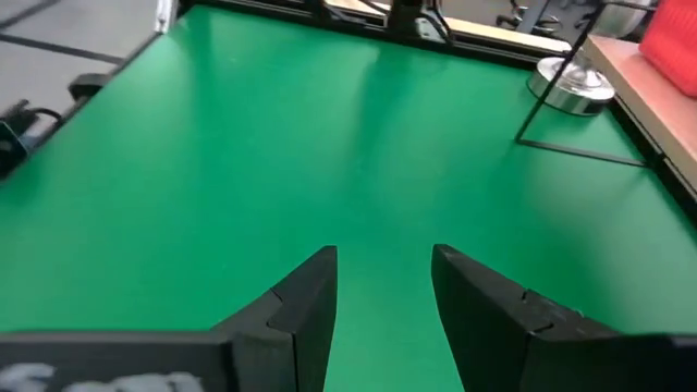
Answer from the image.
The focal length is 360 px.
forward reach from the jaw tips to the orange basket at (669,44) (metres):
0.241
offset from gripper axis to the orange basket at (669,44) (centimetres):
26.8 to the right, 7.6 up
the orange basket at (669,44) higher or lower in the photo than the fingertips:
higher
